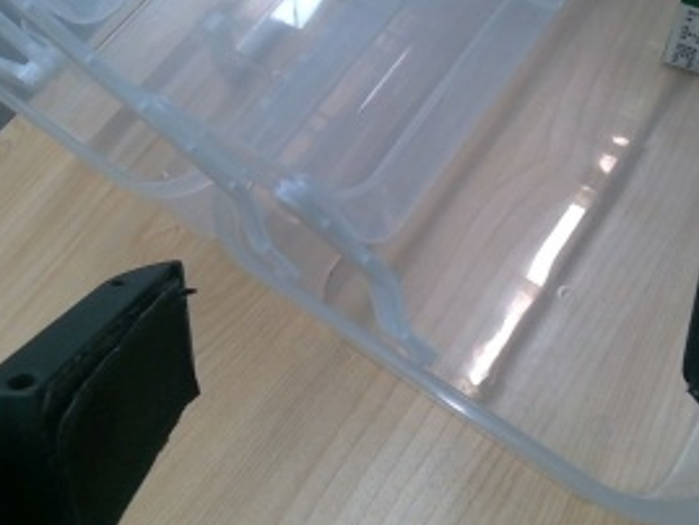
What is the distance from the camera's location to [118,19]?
430 mm

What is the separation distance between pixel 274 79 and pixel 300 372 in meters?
0.193

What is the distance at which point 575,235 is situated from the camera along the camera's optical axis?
0.264 m

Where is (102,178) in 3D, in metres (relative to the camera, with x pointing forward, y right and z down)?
(0.365, -0.157, -0.054)

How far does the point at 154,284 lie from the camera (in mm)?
85

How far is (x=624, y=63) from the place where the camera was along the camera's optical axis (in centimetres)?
29.5

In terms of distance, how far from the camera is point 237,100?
36.2 centimetres

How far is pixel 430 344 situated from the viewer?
0.262 meters

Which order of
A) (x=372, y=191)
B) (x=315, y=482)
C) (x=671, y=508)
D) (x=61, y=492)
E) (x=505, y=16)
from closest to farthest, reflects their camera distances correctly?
1. (x=61, y=492)
2. (x=671, y=508)
3. (x=315, y=482)
4. (x=372, y=191)
5. (x=505, y=16)

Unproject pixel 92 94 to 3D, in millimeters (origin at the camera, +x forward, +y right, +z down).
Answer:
(402, -181, -119)

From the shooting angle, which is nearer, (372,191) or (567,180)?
(567,180)

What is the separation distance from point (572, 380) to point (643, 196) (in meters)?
0.097

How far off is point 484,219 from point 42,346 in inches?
9.37

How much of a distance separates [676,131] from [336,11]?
0.223 metres

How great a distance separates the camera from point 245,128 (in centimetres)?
34.9

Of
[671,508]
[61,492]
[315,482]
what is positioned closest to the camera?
[61,492]

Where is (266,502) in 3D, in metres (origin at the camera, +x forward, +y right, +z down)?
(0.252, -0.036, 0.106)

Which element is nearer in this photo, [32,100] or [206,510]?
[206,510]

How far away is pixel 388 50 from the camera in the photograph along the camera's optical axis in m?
0.345

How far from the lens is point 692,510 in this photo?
0.204 metres

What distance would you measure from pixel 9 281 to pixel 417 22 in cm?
29.7

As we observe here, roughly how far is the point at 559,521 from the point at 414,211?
6.15 inches

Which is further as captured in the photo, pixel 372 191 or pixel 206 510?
pixel 372 191
